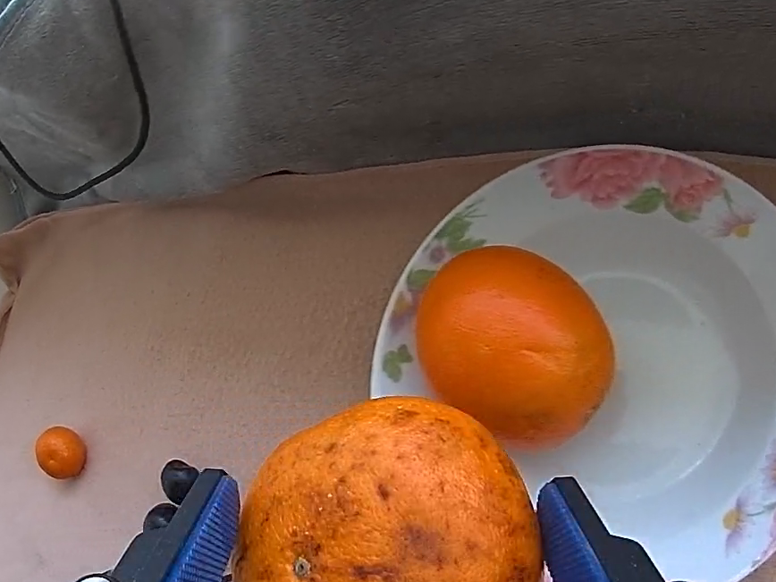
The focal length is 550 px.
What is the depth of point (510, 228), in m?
0.222
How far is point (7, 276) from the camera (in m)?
0.452
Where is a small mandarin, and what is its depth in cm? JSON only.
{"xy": [60, 451], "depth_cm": 32.2}
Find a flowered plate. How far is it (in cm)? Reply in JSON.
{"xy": [693, 359], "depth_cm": 18.4}
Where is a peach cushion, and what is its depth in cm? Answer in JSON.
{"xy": [201, 315], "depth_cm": 32.0}
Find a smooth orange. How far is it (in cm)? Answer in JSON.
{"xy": [514, 341], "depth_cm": 16.3}
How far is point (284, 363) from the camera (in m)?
0.280
